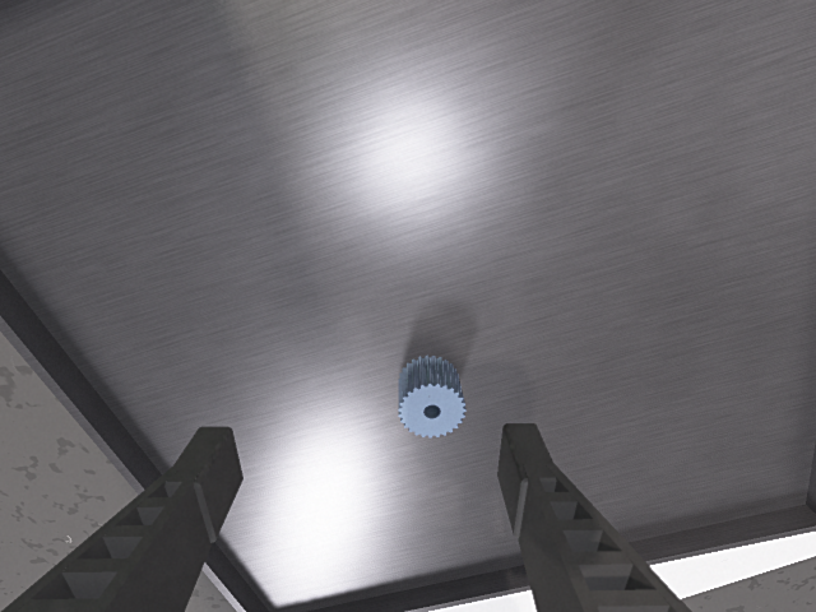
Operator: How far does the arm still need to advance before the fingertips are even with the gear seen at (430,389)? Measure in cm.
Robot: Approx. 2.9 cm
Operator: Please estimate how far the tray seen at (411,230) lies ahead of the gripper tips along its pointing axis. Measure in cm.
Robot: Approx. 4.7 cm
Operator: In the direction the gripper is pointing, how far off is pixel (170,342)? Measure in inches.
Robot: Approx. 1.8 in
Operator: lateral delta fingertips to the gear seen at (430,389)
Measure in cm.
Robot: 1.9 cm to the right
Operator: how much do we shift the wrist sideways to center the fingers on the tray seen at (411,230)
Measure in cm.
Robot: 1.3 cm to the right
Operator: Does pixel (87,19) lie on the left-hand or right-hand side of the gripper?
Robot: Left
